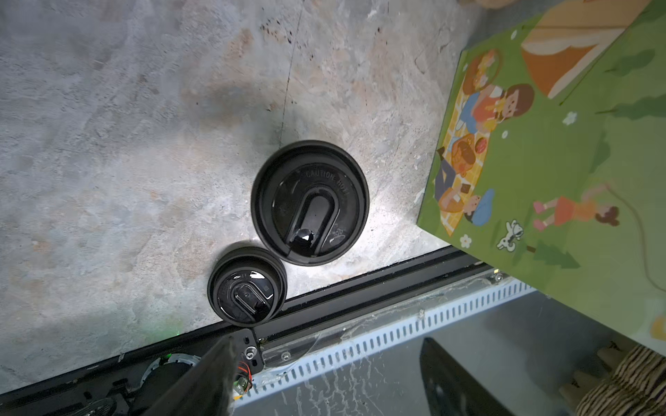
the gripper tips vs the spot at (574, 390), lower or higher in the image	higher
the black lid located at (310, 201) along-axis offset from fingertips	0.082 meters
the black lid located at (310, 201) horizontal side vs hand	left
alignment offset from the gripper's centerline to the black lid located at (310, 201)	left: 0.012 meters; up: 0.023 meters
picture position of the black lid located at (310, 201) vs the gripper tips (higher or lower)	higher
